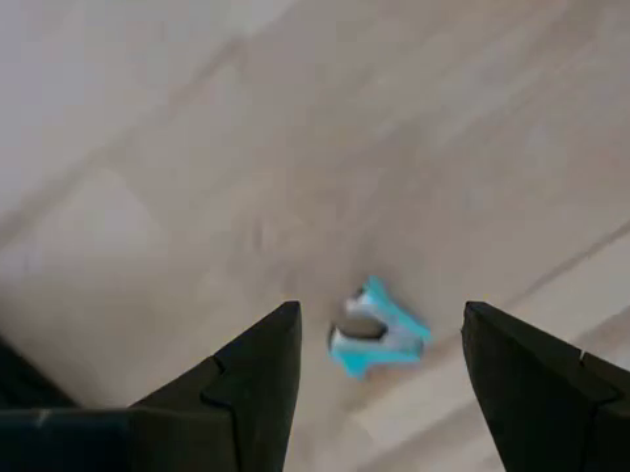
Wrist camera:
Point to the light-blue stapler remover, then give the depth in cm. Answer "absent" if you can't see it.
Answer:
(374, 336), 22 cm
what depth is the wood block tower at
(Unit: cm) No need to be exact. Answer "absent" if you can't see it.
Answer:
absent
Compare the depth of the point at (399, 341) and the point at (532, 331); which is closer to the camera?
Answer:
The point at (532, 331).
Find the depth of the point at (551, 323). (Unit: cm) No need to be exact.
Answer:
23 cm.
